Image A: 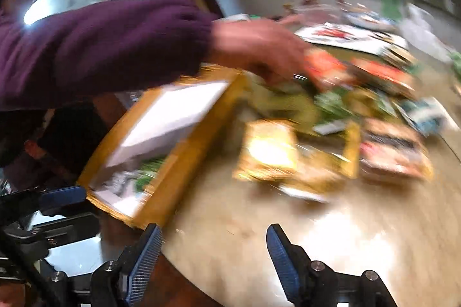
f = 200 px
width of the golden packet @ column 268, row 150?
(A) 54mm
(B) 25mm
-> A
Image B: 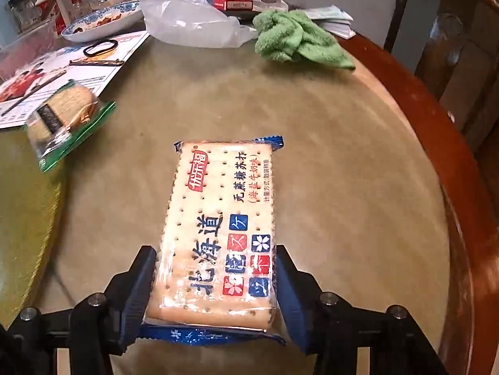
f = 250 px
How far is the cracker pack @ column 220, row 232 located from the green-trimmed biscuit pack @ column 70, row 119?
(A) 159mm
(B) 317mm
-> A
